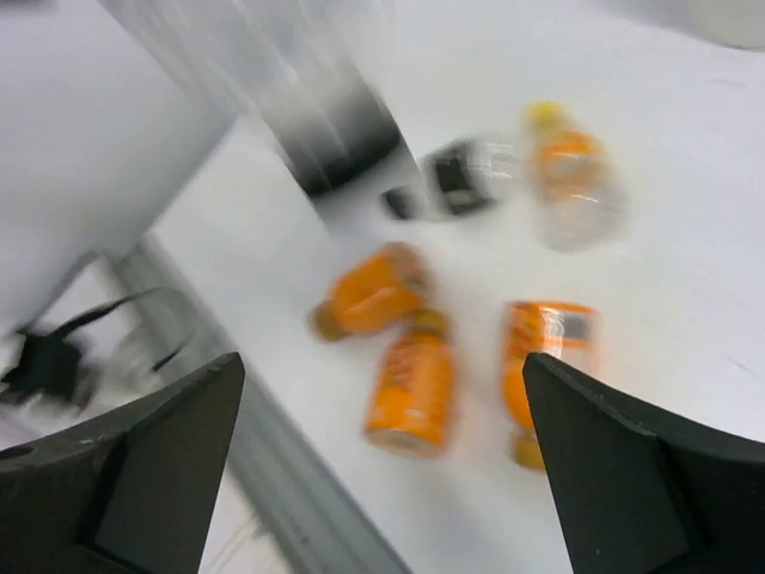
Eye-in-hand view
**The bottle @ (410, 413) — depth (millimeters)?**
340 mm

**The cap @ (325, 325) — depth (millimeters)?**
448 mm

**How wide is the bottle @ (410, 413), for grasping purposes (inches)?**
2.4 in

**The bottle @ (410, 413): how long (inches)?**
4.7 in

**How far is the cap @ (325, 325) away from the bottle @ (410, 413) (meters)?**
0.143 m

